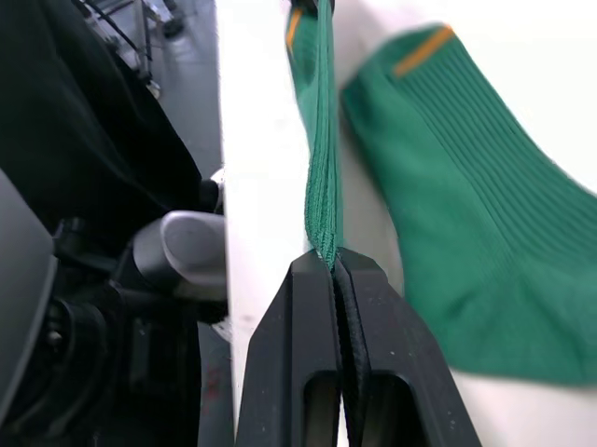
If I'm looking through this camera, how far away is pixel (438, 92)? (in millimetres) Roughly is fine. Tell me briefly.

Approximately 189 mm.

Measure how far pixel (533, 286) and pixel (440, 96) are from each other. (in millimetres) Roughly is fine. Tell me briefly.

It comes to 105 mm.

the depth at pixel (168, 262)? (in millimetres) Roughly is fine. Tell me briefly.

I'd estimate 364 mm.

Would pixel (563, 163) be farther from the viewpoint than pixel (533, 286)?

Yes.

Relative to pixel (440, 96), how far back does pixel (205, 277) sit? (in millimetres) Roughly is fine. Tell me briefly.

192 mm behind.

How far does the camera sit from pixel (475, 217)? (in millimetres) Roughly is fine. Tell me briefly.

The camera is 152 mm from pixel (475, 217).

